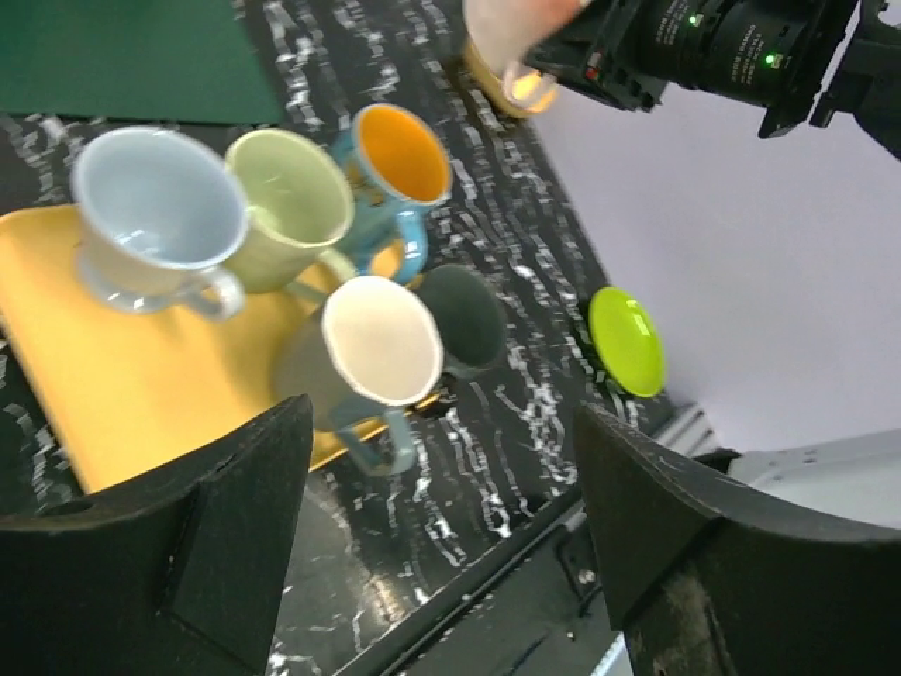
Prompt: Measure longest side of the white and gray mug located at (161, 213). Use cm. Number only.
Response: 11.4

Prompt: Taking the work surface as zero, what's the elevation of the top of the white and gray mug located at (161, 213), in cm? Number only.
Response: 9.8

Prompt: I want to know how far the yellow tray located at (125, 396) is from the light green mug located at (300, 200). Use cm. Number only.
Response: 18.2

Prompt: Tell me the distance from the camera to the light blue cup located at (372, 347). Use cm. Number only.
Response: 33.1

